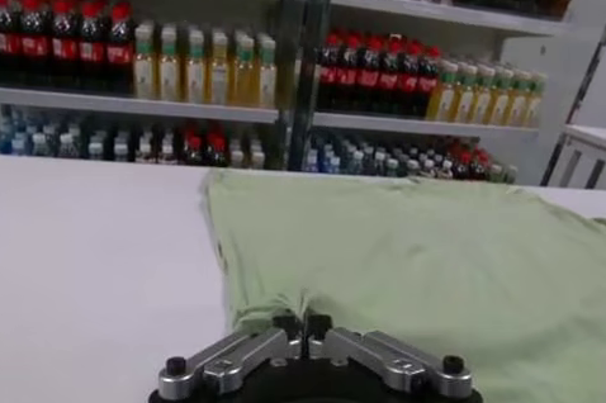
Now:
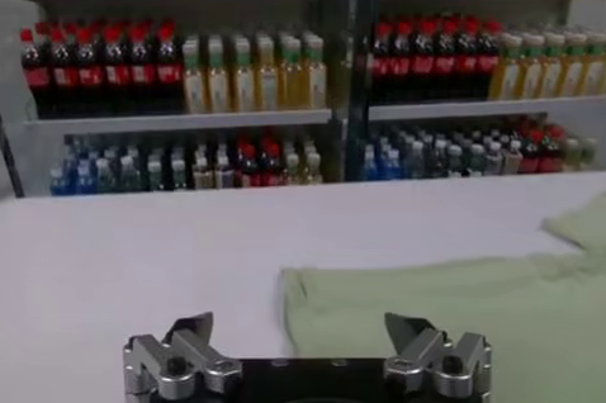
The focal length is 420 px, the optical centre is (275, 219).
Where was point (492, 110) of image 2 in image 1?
[428, 130]
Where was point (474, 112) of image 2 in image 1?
[412, 129]
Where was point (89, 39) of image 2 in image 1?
[36, 9]
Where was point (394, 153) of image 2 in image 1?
[336, 161]
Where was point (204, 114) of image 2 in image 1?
[152, 100]
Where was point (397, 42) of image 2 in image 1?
[346, 54]
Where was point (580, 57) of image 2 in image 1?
[507, 91]
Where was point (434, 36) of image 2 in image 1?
[380, 53]
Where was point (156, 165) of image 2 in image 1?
[98, 147]
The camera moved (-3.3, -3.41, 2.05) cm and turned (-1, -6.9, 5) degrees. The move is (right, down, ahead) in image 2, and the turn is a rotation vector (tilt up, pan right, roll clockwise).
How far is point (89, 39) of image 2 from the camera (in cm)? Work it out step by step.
In image 1: (36, 9)
Lens distortion: small
Without the rotation = (36, 9) rotated by (1, 6.9, -5) degrees = (81, 31)
Parallax in x = 81 - 89 = -8 px, too small to triangulate
Depth by eye ≈ 113.9 cm
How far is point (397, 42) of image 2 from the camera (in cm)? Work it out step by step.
In image 1: (346, 54)
Lens distortion: small
Without the rotation = (346, 54) rotated by (1, 6.9, -5) degrees = (384, 33)
Parallax in x = 384 - 397 = -13 px
Pixels from centre = 384 - 275 = 109 px
Depth = (focal length * move right - pixels from centre * move ahead) / parallax = (420 * (-3.3) - 109 * 2.05) / (-13) = (-1386 - 223.45) / (-13) = -1609.45 / (-13) = 123.8 cm
